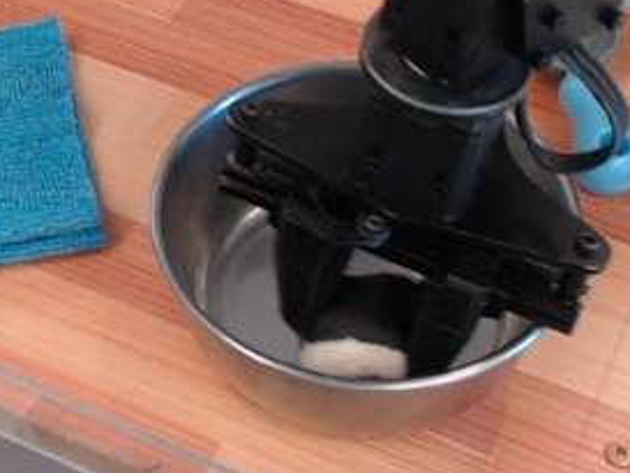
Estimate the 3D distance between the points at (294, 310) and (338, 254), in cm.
2.0
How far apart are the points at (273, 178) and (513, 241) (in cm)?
6.8
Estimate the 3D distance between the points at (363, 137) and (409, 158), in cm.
1.2
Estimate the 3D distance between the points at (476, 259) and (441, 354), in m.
0.032
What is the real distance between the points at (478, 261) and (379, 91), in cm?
6.5
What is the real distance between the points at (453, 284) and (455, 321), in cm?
1.3
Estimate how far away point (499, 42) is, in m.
0.307
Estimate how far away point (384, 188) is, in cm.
34.8
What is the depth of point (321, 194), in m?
0.369
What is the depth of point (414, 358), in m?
0.383
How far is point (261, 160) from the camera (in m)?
0.382
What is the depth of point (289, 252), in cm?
37.5
